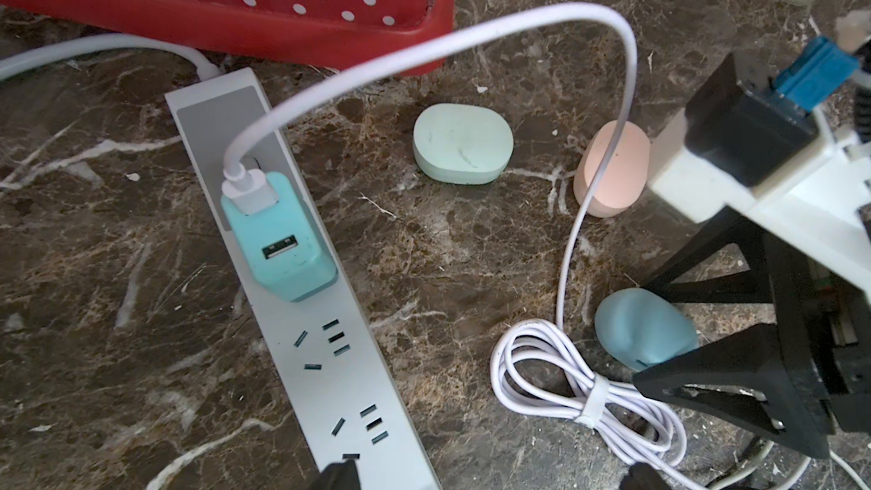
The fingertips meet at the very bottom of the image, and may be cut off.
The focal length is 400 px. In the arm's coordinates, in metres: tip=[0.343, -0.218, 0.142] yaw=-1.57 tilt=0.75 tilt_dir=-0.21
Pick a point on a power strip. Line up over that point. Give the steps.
Power strip: pixel (355, 395)
Spot straight below the gripper: (442, 420)
Offset right in the image ~ -0.044 m
Offset up in the image ~ 0.015 m
Image right, in the arm's axes = (cos(yaw), sin(yaw)) = (cos(-1.57), sin(-1.57)) = (0.001, -1.000)
Image up, in the arm's axes = (-sin(yaw), cos(yaw)) = (1.000, 0.001)
Move = offset right * image right + offset up * image up = -0.044 * (0.001, -1.000) + 0.015 * (1.000, 0.001) = (0.015, 0.044) m
New position = tip + move = (0.343, -0.218) + (0.015, 0.044) = (0.358, -0.174) m
Length of the move = sqrt(0.015**2 + 0.044**2) = 0.046 m
Lined up already (within 0.02 m)? 0.046 >= 0.02, so no
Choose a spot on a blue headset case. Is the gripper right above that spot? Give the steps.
Blue headset case: pixel (632, 327)
Spot straight below the gripper: (442, 420)
Offset right in the image ~ 0.104 m
Offset up in the image ~ 0.047 m
Image right, in the arm's axes = (cos(yaw), sin(yaw)) = (cos(-1.57), sin(-1.57)) = (0.001, -1.000)
Image up, in the arm's axes = (-sin(yaw), cos(yaw)) = (1.000, 0.001)
Move = offset right * image right + offset up * image up = 0.104 * (0.001, -1.000) + 0.047 * (1.000, 0.001) = (0.047, -0.104) m
New position = tip + move = (0.343, -0.218) + (0.047, -0.104) = (0.390, -0.322) m
Length of the move = sqrt(0.047**2 + (-0.104)**2) = 0.114 m
Lined up (within 0.02 m)? 0.114 >= 0.02, so no
